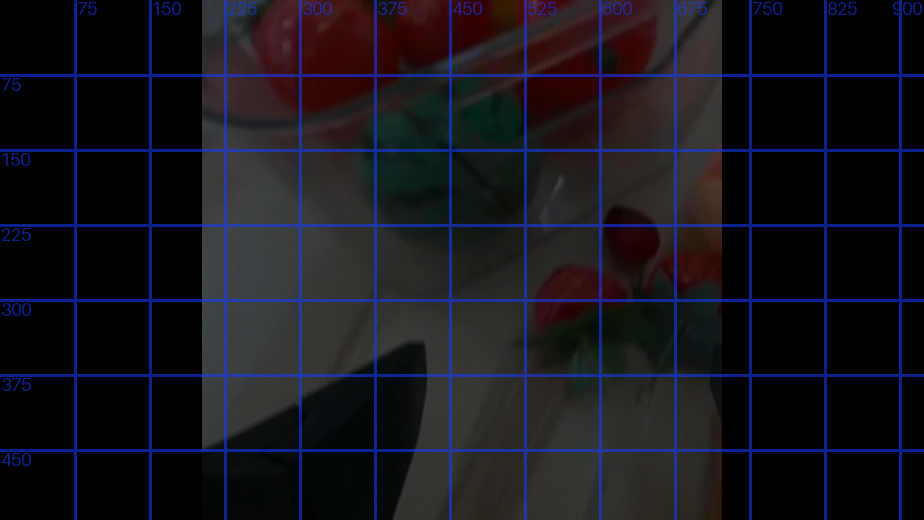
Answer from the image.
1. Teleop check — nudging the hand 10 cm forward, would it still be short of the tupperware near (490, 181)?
No
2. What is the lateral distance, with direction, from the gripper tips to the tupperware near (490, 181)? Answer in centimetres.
2.2 cm left, more or less.
